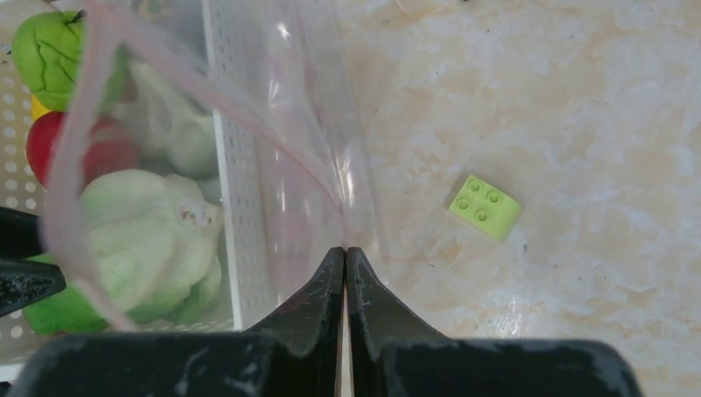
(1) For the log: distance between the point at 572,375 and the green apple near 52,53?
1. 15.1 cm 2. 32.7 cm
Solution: 2
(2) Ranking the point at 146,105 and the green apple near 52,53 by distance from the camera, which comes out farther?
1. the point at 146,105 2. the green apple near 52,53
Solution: 1
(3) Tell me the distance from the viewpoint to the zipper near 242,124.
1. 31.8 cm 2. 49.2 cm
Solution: 1
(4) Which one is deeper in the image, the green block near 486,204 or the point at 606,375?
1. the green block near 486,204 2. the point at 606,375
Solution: 1
